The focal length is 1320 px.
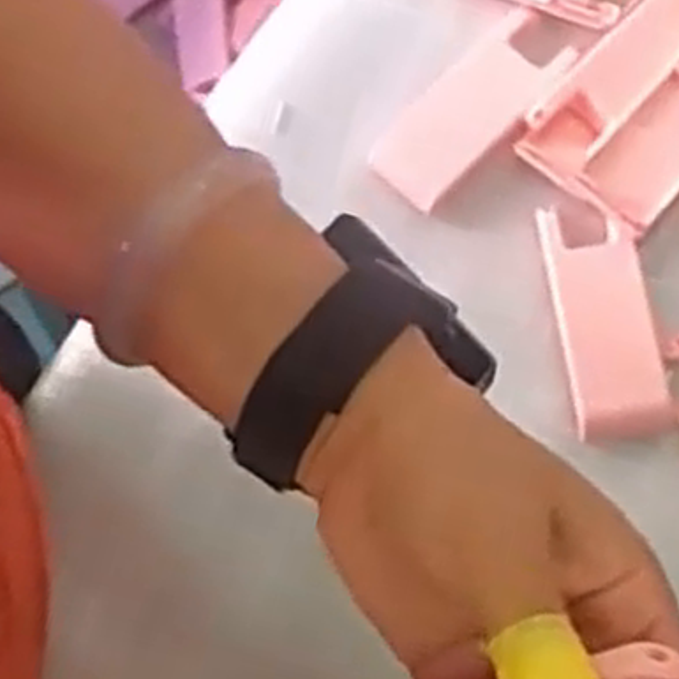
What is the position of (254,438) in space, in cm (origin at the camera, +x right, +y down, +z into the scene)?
(-2.4, 2.8, 38.8)

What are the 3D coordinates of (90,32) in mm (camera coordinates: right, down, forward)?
(-70, -88, 388)

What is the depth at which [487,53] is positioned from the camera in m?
0.57

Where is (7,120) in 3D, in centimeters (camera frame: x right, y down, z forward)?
(-9.0, -6.0, 37.6)

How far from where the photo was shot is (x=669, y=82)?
1.813 ft

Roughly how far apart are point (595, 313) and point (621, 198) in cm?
4.9

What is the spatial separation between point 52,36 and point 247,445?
0.420 ft

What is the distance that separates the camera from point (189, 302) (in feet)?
1.25

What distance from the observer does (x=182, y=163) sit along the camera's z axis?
1.249 feet

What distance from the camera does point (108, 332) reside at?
15.54 inches

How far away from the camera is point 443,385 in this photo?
0.36 meters

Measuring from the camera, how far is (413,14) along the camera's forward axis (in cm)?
58.9

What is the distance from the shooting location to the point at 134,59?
390 millimetres

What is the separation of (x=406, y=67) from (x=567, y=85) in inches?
2.95

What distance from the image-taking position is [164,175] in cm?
37.9
